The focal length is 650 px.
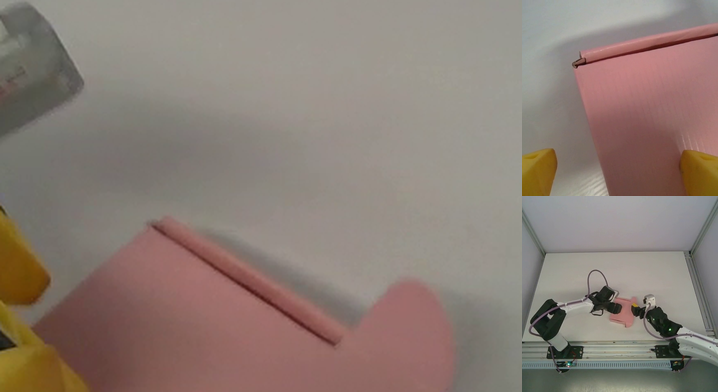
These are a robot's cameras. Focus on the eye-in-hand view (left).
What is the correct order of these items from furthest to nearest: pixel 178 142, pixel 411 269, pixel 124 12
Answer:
pixel 124 12 → pixel 178 142 → pixel 411 269

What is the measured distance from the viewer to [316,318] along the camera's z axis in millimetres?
257

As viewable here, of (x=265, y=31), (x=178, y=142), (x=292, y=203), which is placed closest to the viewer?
(x=292, y=203)

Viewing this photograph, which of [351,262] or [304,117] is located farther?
[304,117]

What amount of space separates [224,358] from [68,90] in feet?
0.372

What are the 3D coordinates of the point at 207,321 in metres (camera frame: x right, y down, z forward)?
(-0.021, 0.048, 0.260)

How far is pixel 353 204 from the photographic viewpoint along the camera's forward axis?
1.004 ft

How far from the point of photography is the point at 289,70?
0.388 m

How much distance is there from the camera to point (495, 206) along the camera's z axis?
0.287m

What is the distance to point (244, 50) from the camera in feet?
1.348

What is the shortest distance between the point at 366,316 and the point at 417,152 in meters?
0.108

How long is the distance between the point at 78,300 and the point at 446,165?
179 mm

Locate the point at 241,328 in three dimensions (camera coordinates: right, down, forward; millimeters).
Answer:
(-7, 50, 254)

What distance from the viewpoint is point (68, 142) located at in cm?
38.4

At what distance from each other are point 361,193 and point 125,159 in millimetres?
135

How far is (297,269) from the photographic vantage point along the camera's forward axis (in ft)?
0.949

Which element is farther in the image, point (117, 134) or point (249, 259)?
point (117, 134)

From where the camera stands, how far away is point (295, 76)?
38.1 cm

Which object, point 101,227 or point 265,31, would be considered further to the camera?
point 265,31

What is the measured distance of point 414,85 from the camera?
1.164 feet

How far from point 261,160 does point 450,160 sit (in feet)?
0.318

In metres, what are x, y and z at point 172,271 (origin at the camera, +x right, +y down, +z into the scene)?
(-0.037, 0.031, 0.282)

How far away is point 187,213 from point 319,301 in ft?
0.287
